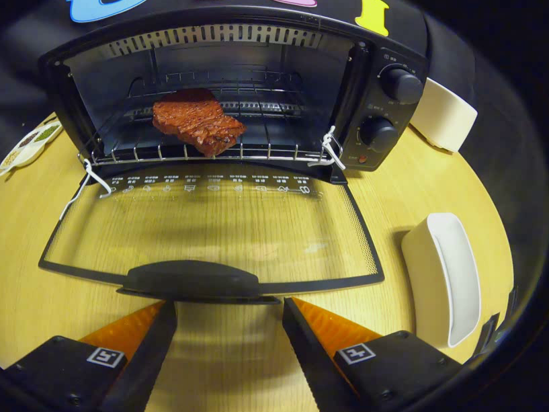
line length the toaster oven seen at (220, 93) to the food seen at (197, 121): 14.8 centimetres
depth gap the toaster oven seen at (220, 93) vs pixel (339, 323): 14.6 centimetres
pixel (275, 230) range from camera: 19.1 centimetres
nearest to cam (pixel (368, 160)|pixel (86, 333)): pixel (86, 333)
